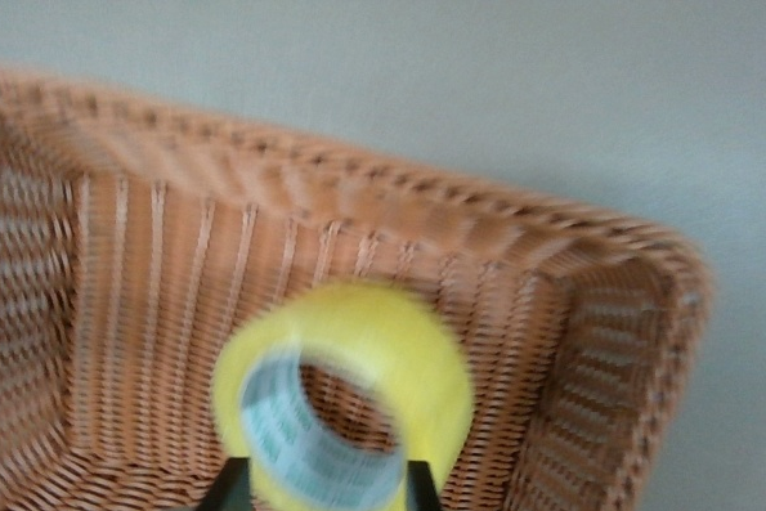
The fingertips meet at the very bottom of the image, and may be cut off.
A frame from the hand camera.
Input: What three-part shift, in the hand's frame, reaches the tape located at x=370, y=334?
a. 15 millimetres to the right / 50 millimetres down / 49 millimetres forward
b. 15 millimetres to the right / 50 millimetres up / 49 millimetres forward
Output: b
